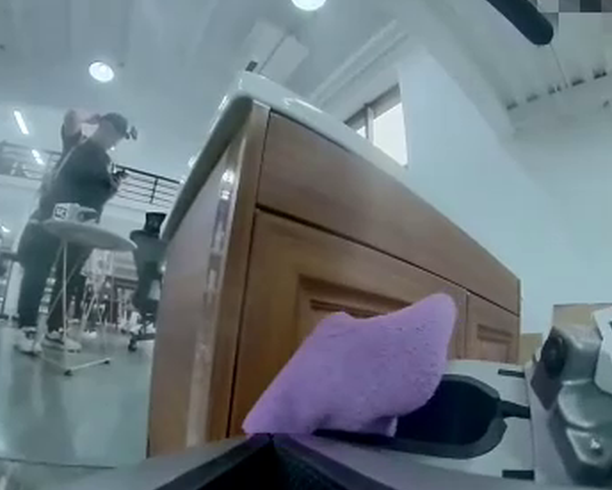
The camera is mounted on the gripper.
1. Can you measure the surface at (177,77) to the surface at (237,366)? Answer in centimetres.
approx. 584.3 centimetres
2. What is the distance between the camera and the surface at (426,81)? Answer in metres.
approx. 3.388 metres
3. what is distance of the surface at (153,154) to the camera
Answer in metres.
approx. 5.285 metres
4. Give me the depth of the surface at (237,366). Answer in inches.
approx. 5.1 inches
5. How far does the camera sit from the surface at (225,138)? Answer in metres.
approx. 0.203 metres
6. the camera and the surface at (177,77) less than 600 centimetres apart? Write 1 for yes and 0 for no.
1
